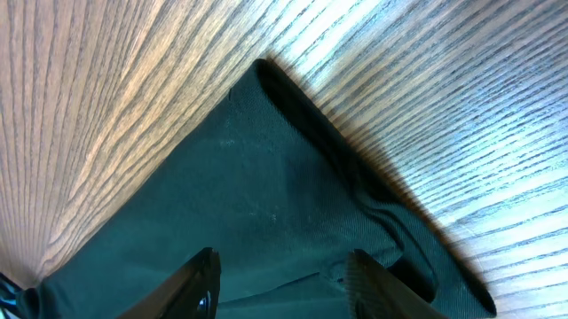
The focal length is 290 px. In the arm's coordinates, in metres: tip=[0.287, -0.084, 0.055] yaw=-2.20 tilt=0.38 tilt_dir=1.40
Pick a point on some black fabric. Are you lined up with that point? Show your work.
Black fabric: pixel (263, 191)
Where the gripper would land: (320, 170)
Gap right in the picture ≈ -0.031 m
Gap up in the picture ≈ -0.022 m
Picture right, in the arm's axes = (cos(yaw), sin(yaw)) = (cos(-2.20), sin(-2.20)) = (-0.589, -0.808)
Picture up, in the arm's axes = (-sin(yaw), cos(yaw)) = (0.808, -0.589)
Move = gap right × picture right + gap up × picture up = -0.031 × (-0.589, -0.808) + (-0.022) × (0.808, -0.589) = (0.000, 0.038) m
Goal = tip + move = (0.287, -0.084) + (0.000, 0.038) = (0.287, -0.046) m
Distance to move = √(0.000² + 0.038²) = 0.038 m
Lined up (within 0.02 m)? 0.038 ≥ 0.02, so no
